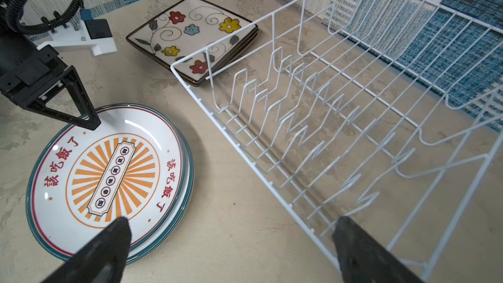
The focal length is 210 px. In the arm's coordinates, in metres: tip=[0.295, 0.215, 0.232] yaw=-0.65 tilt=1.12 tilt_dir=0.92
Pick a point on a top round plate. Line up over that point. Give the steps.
Top round plate: at (112, 172)
Where the gripper would land: (233, 268)
Offset right in the image: about -0.191 m
Offset up in the image: about 0.115 m
Image right, in the arm's axes = (cos(yaw), sin(yaw)) = (cos(-0.65), sin(-0.65)) = (0.796, -0.605)
Image up, in the arm's axes = (-sin(yaw), cos(yaw)) = (0.605, 0.796)
Move = offset right * image right + offset up * image up = -0.191 * (0.796, -0.605) + 0.115 * (0.605, 0.796) = (-0.082, 0.207) m
New position = tip + move = (0.295, 0.215) + (-0.082, 0.207) = (0.213, 0.422) m
Distance to move = sqrt((-0.082)^2 + 0.207^2) = 0.223 m
Already lined up (within 0.02 m)? 0.223 >= 0.02, so no
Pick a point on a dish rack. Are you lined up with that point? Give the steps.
Dish rack: at (346, 109)
Where the gripper would land: (233, 268)
Offset right in the image: about 0.214 m
Offset up in the image: about 0.233 m
Image right, in the arm's axes = (cos(yaw), sin(yaw)) = (cos(-0.65), sin(-0.65)) = (0.796, -0.605)
Image up, in the arm's axes = (-sin(yaw), cos(yaw)) = (0.605, 0.796)
Move = offset right * image right + offset up * image up = 0.214 * (0.796, -0.605) + 0.233 * (0.605, 0.796) = (0.311, 0.056) m
New position = tip + move = (0.295, 0.215) + (0.311, 0.056) = (0.606, 0.271) m
Distance to move = sqrt(0.311^2 + 0.056^2) = 0.316 m
Lined up (within 0.02 m)? 0.316 >= 0.02, so no
